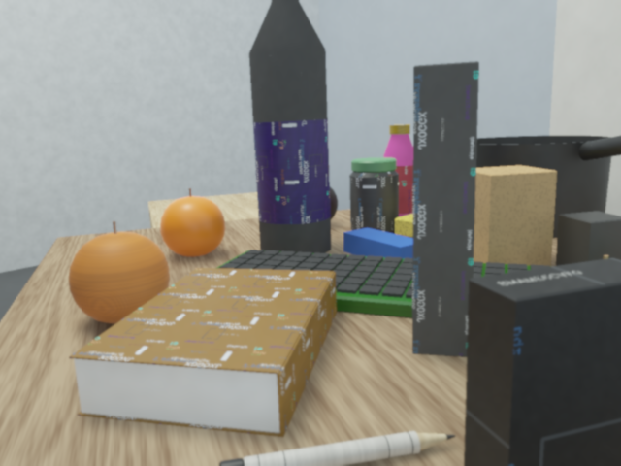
Q: does the box at (x=443, y=204) sit closer to the lens than the jar at (x=374, y=194) does
A: Yes.
Q: What distance is there between the surface at (x=401, y=178) and the surface at (x=435, y=457) in metres?
A: 0.551 metres.
Q: Of the surface at (x=474, y=392) and the block at (x=376, y=244), which sits deeper in the scene?
A: The block at (x=376, y=244).
Q: I want to know how far the box at (x=443, y=204) is from the jar at (x=374, y=194). Give it in metres.
A: 0.358 metres.
